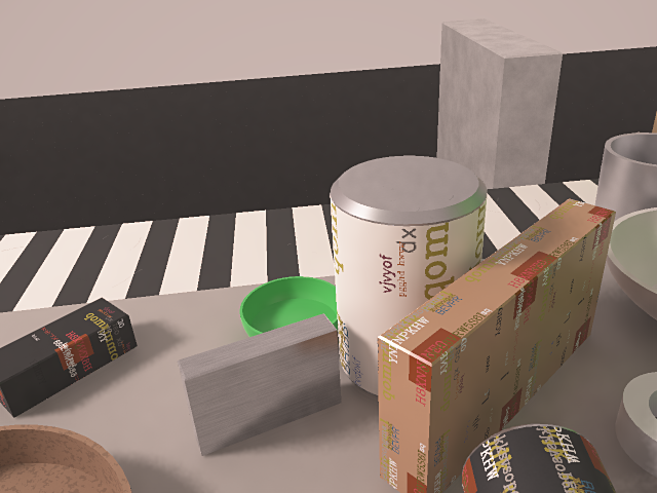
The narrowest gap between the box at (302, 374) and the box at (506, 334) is 4 cm.
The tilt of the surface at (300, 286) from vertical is 10°.
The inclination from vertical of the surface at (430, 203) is 90°.
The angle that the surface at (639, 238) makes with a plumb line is 34°.
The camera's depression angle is 29°.
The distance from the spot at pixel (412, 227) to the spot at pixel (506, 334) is 6 cm.
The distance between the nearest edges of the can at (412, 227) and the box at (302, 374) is 1 cm.
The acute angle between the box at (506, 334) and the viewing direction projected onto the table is 47°.
